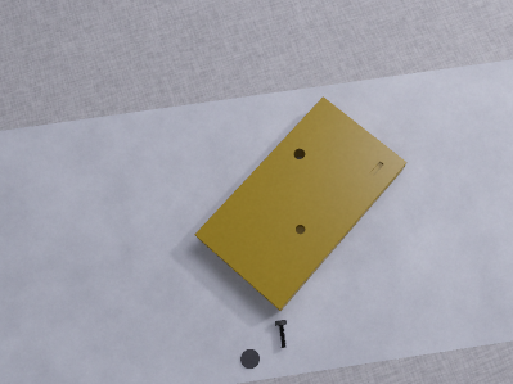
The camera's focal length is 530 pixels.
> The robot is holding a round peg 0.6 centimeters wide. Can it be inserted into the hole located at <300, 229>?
Yes.
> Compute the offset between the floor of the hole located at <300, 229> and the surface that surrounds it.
0.8 centimeters.
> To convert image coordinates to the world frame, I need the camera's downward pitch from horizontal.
73 deg.
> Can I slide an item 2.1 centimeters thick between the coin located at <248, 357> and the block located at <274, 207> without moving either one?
Yes.
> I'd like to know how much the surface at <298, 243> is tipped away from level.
0 deg.
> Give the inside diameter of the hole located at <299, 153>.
1.2 centimeters.
